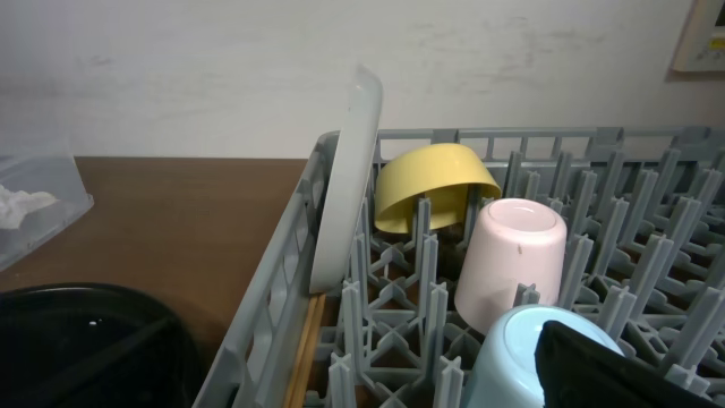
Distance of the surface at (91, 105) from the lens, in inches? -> The camera is 25.3 inches from the surface at (91, 105).
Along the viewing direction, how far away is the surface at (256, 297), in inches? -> 8.5 inches, roughly.
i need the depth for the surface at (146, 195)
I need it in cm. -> About 55.9 centimetres from the camera.
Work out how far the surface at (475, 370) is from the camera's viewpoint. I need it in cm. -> Close to 18.0 centimetres.
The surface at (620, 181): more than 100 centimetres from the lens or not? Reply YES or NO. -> NO
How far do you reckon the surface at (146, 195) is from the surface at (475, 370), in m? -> Straight line: 0.547 metres.
